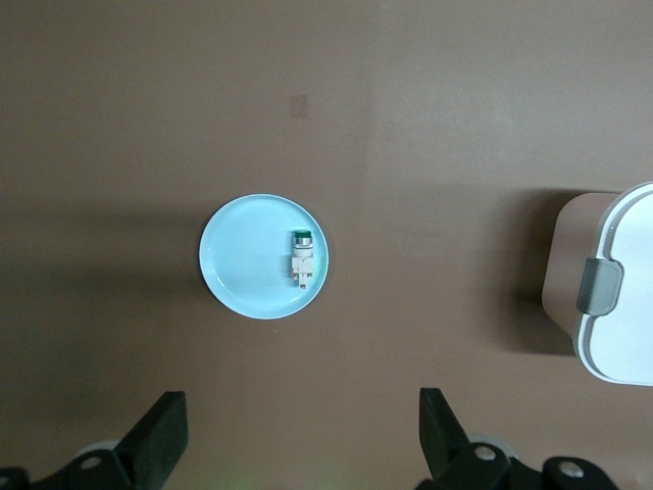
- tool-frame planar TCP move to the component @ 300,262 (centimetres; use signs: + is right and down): [-3.1, -0.9]
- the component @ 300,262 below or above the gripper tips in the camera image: above
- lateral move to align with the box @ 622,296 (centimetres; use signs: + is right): 33.8
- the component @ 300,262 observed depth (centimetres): 55.0
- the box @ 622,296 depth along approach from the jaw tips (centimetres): 27.5
